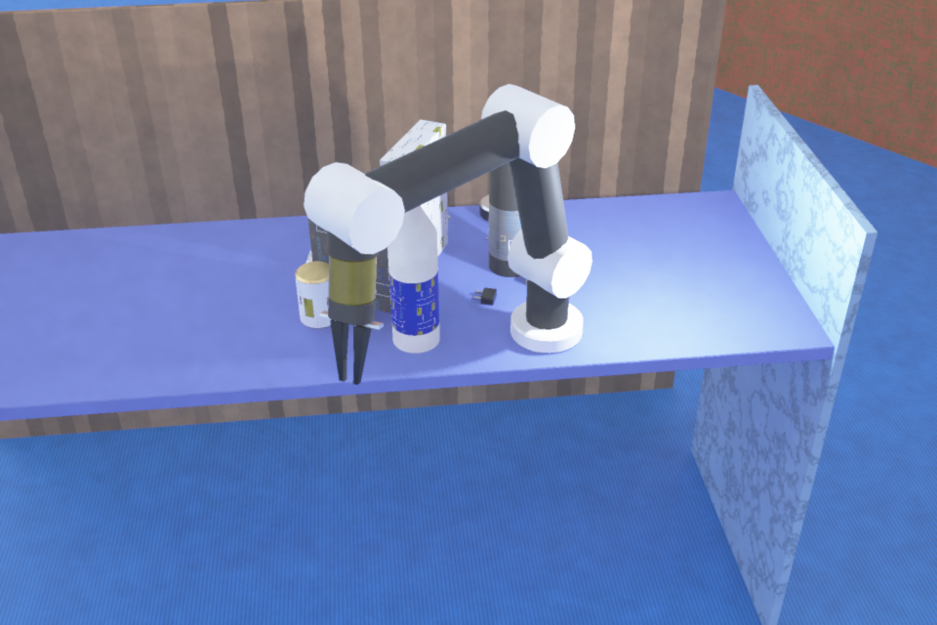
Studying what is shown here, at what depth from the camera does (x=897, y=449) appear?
2.928m

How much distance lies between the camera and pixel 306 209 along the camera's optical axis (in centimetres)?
157.9

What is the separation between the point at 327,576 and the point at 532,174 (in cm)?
129.6

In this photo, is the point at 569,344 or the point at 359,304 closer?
the point at 359,304

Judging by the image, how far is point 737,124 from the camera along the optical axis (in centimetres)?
458.9

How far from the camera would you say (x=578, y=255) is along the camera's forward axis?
1.862 m

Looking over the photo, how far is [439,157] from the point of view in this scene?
62.82 inches

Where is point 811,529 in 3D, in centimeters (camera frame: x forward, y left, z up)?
(269.1, -87.1, -55.2)

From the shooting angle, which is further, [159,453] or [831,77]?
[831,77]

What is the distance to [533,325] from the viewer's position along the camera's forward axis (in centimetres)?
195.5

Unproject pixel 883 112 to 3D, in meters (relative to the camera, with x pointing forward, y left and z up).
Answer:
(4.331, -1.698, 0.816)

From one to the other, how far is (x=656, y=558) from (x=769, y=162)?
1017 millimetres

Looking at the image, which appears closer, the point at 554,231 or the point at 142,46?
the point at 554,231

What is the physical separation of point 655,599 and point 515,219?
1031 mm

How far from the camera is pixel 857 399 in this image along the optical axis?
3100 millimetres

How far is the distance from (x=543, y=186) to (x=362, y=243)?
1.176ft

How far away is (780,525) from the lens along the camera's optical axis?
2297mm
